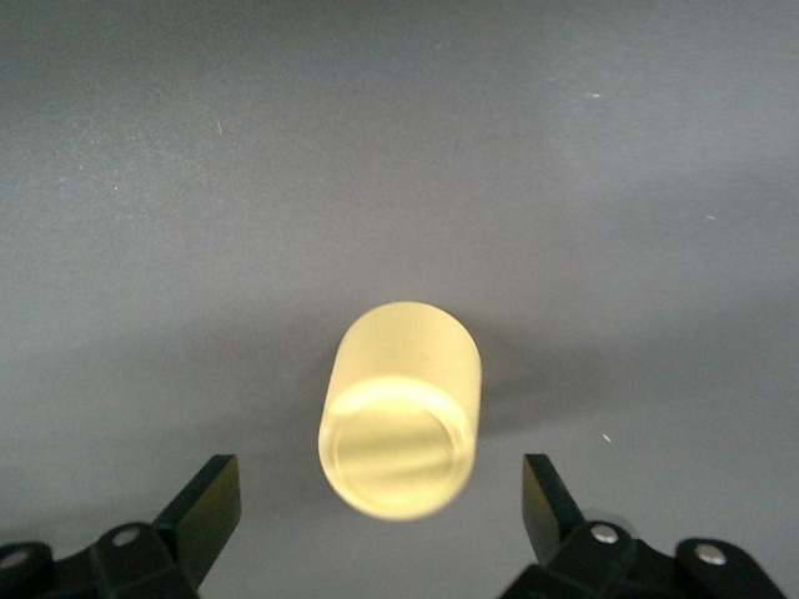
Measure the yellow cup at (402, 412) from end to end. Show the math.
Actual size ≈ 9.6 cm
Edge pixels: (382, 516), (424, 305)
Apparent size = √((424 − 382)² + (516 − 305)²) = 215 px
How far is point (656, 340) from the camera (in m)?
0.24
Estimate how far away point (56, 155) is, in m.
0.23
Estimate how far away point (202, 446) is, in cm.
26.4
